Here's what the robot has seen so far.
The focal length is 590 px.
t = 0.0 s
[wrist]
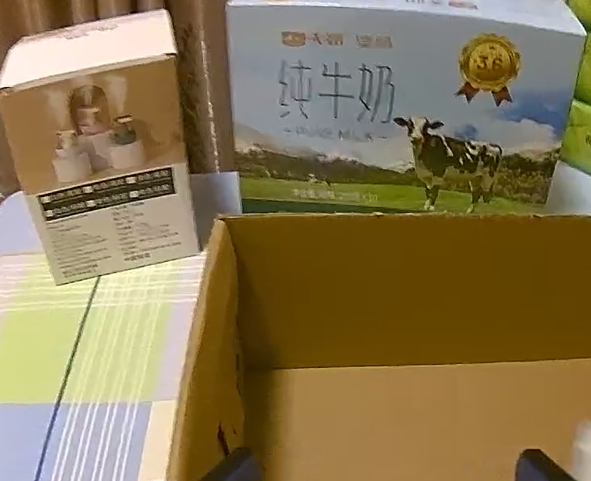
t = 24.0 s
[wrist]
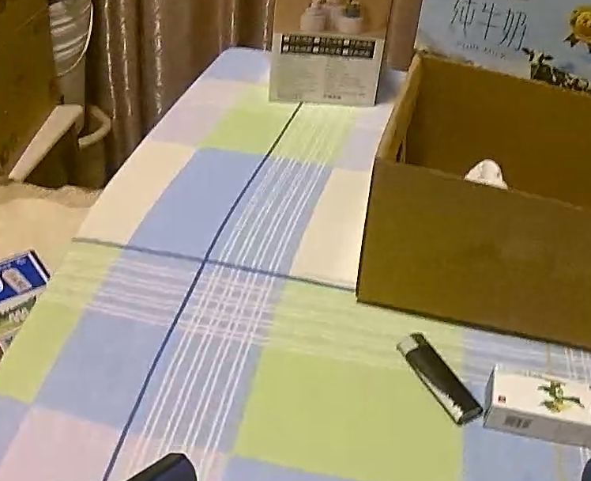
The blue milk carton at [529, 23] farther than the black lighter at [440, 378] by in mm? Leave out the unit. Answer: 235
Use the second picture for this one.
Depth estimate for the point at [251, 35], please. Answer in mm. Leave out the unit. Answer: 1654
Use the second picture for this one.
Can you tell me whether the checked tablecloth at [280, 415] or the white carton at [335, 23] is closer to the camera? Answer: checked tablecloth
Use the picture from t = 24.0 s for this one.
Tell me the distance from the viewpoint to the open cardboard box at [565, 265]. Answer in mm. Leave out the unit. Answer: 384
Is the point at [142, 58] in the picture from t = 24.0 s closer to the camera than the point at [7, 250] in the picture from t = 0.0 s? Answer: no
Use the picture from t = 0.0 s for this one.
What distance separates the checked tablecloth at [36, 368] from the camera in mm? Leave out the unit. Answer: 413
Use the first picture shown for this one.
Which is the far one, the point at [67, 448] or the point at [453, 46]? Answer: point at [453, 46]
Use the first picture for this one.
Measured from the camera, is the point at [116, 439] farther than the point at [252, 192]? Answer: no
